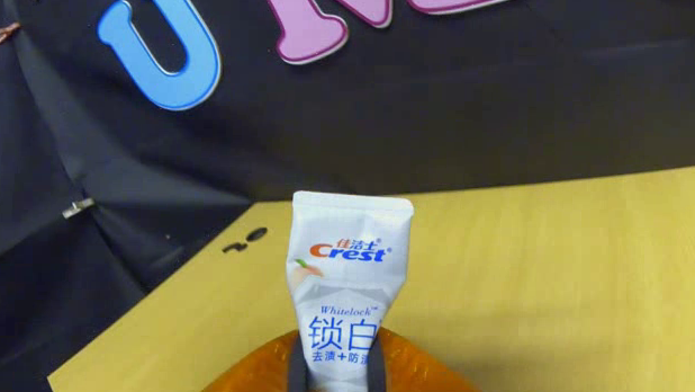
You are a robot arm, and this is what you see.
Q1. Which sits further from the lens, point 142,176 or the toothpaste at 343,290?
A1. Point 142,176 is the more distant one.

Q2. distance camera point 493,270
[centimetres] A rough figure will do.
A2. It's roughly 41 centimetres from the lens.

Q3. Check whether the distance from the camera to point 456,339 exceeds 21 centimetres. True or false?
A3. True.

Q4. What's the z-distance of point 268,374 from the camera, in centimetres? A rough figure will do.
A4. Point 268,374 sits about 10 centimetres away.

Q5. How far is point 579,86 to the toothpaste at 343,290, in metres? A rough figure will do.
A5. ~0.41 metres

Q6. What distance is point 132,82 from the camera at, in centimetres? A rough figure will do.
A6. About 64 centimetres.

